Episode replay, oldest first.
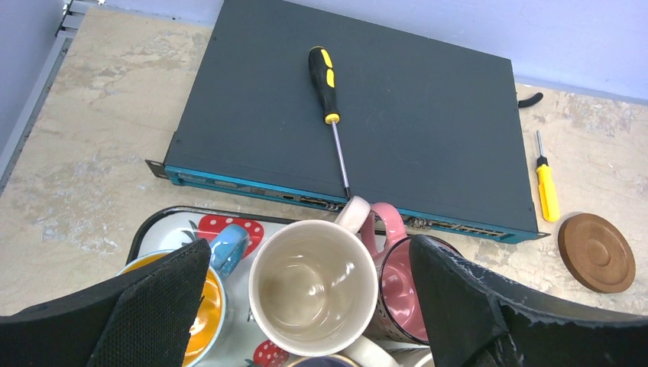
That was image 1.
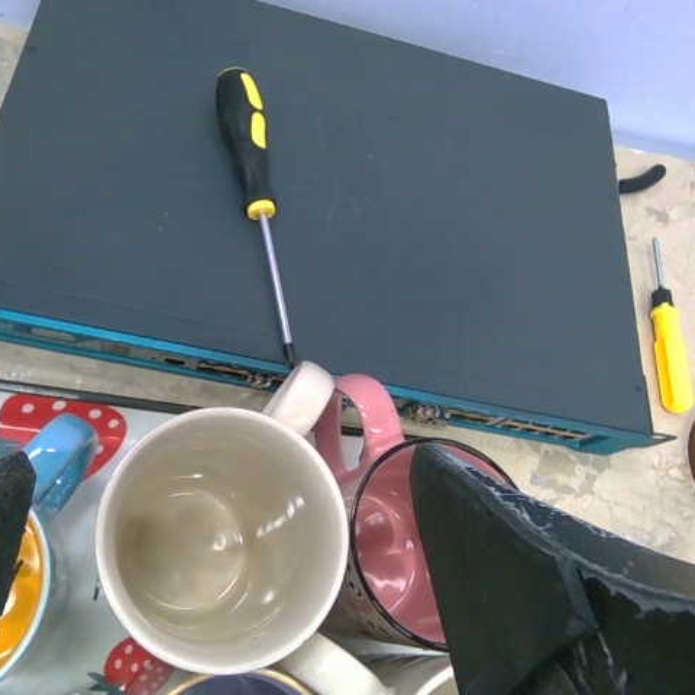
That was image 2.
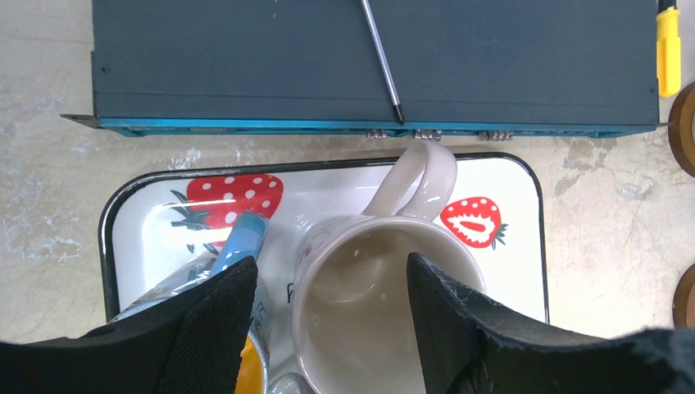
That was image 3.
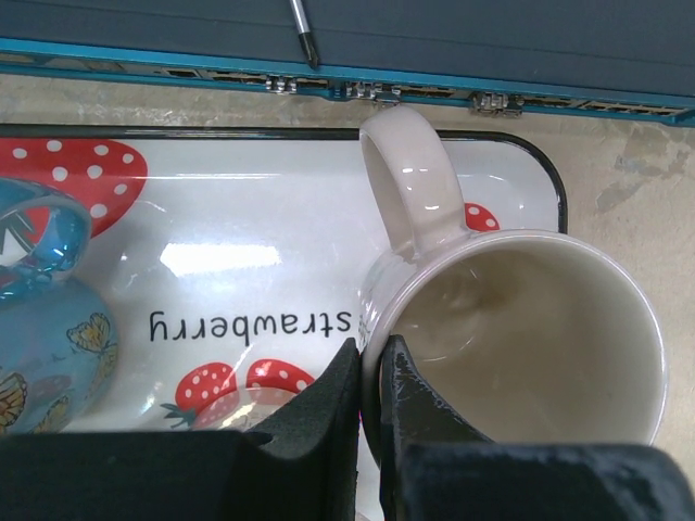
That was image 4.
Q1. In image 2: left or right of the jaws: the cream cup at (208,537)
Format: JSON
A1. {"answer": "left"}

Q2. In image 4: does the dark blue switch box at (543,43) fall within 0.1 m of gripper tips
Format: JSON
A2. {"answer": false}

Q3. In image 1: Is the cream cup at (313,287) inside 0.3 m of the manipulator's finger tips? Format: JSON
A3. {"answer": true}

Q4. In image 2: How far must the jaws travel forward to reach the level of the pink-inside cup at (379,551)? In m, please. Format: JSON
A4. {"answer_m": 0.036}

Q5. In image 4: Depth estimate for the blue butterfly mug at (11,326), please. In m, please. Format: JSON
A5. {"answer_m": 0.169}

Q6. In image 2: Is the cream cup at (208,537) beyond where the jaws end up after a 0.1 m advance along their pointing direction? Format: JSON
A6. {"answer": false}

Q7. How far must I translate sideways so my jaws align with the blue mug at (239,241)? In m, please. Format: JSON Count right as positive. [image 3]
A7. {"right_m": -0.051}

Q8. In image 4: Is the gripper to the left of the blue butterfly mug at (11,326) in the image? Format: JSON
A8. {"answer": false}

